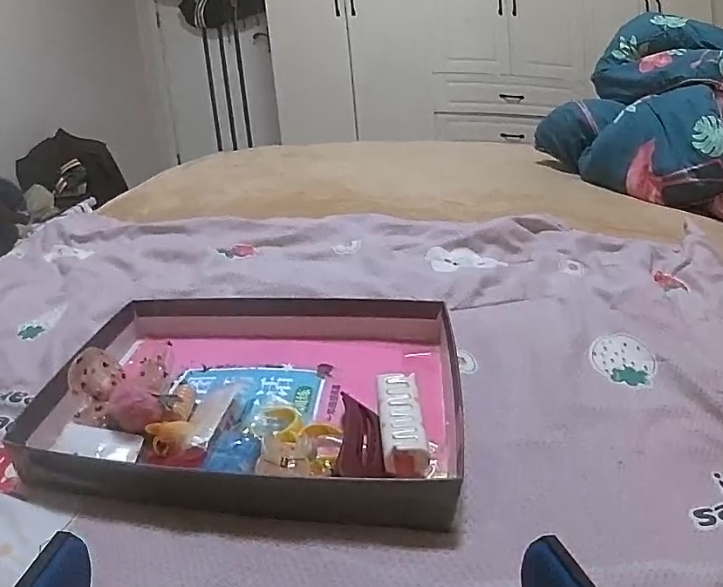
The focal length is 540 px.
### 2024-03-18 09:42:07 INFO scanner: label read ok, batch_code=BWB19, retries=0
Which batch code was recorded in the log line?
BWB19

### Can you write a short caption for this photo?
An open box of colourful little items on a bed.

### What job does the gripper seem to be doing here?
It seems to be picking up or sorting small items in an open box, though it isn't holding anything yet.

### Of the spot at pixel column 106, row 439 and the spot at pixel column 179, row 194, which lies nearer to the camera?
spot at pixel column 106, row 439

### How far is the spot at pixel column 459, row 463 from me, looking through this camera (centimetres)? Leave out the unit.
28.6

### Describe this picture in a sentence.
A shallow open box with a pink inside holds a mix of small colourful items on a pinkish patterned blanket on a bed, with white cupboards and a bundled teal floral quilt behind.

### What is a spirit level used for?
It shows whether a surface is perfectly horizontal or vertical.

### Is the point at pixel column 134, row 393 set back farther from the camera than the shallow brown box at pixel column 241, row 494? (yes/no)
yes

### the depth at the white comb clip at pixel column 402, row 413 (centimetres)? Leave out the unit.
32.0

